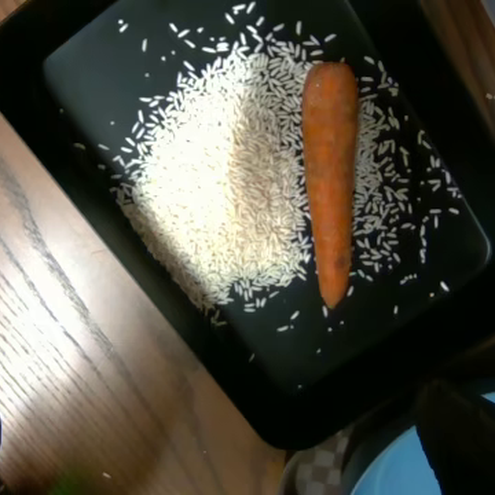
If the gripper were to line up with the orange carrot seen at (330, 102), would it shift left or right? That's right.
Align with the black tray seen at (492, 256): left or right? From what I can see, right.
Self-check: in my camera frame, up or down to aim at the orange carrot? Up, in its own frame.
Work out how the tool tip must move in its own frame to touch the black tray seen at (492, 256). It's 174 mm right, 49 mm down and 167 mm forward.
